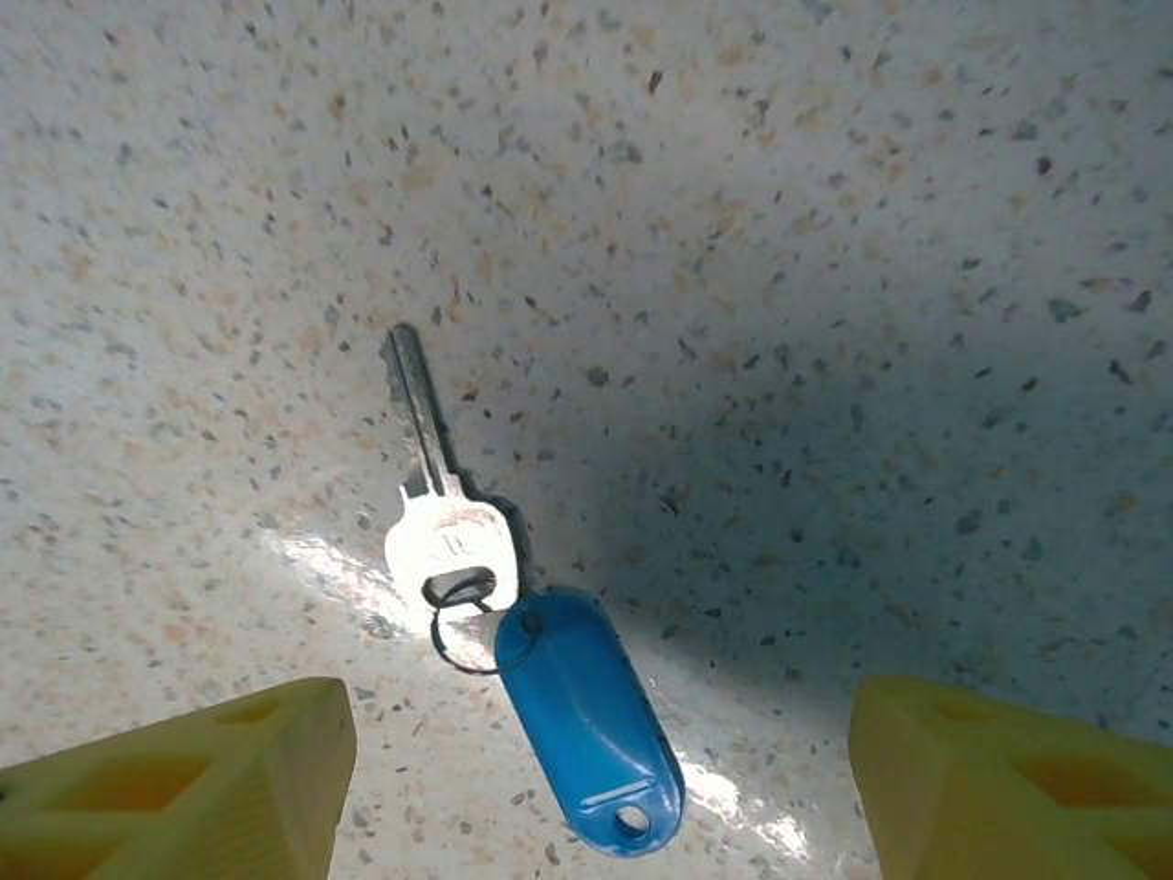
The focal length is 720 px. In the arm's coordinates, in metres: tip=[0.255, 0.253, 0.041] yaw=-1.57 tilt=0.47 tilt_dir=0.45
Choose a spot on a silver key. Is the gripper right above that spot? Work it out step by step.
Silver key: at (449, 539)
Where the gripper would land: (634, 646)
Error right in the image ≈ -0.033 m
Error up in the image ≈ 0.017 m
Image right, in the arm's axes = (cos(yaw), sin(yaw)) = (cos(-1.57), sin(-1.57)) = (0.001, -1.000)
Image up, in the arm's axes = (-sin(yaw), cos(yaw)) = (1.000, 0.001)
Move = error right * image right + error up * image up = -0.033 * (0.001, -1.000) + 0.017 * (1.000, 0.001) = (0.017, 0.033) m
New position = tip + move = (0.255, 0.253) + (0.017, 0.033) = (0.272, 0.286) m
Length of the move = sqrt(0.017^2 + 0.033^2) = 0.037 m
Lined up (within 0.02 m)? 0.037 >= 0.02, so no
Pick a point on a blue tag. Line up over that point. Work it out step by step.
Blue tag: at (583, 710)
Where the gripper would land: (634, 646)
Error right in the image ≈ -0.008 m
Error up in the image ≈ -0.010 m
Image right, in the arm's axes = (cos(yaw), sin(yaw)) = (cos(-1.57), sin(-1.57)) = (0.001, -1.000)
Image up, in the arm's axes = (-sin(yaw), cos(yaw)) = (1.000, 0.001)
Move = error right * image right + error up * image up = -0.008 * (0.001, -1.000) + (-0.010) * (1.000, 0.001) = (-0.010, 0.008) m
New position = tip + move = (0.255, 0.253) + (-0.010, 0.008) = (0.245, 0.261) m
Length of the move = sqrt((-0.010)^2 + 0.008^2) = 0.013 m
Lined up before moving (within 0.02 m)? 0.013 < 0.02, so yes
